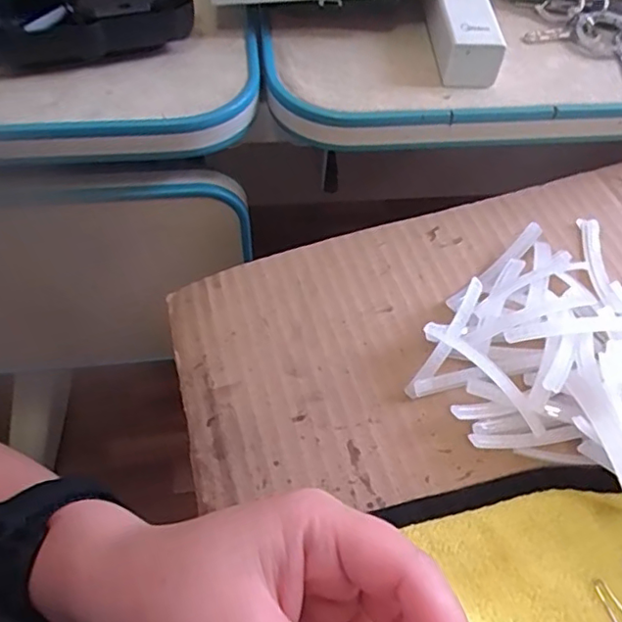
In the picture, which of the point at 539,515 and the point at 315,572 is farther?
the point at 539,515

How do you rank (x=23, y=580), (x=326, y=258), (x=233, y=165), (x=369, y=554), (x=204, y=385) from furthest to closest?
(x=233, y=165)
(x=326, y=258)
(x=204, y=385)
(x=23, y=580)
(x=369, y=554)

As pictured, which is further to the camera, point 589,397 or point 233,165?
point 233,165

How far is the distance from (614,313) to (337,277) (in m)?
0.133

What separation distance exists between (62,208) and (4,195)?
0.098 ft

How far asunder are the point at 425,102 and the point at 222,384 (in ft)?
0.592

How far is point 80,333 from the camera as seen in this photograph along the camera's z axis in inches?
17.38

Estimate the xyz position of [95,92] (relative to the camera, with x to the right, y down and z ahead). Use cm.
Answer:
(-11.1, -11.3, 30.2)

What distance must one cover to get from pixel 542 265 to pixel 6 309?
0.344m

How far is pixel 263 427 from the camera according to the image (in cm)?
26.2

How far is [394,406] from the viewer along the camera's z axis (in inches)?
10.52

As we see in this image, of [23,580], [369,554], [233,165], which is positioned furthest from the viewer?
[233,165]

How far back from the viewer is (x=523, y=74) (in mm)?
329

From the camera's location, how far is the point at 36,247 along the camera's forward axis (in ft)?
1.180

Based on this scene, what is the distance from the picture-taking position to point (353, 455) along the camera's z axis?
0.836 ft

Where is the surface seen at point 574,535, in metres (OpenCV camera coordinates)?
(0.103, 0.088, 0.231)

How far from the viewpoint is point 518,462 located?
248 millimetres

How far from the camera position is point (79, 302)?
0.414 m

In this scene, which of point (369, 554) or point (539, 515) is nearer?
point (369, 554)

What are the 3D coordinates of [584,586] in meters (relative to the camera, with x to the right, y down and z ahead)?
(0.102, 0.103, 0.221)

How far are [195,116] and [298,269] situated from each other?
9.4cm

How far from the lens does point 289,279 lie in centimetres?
31.1

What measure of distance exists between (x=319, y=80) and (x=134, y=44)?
0.334 feet
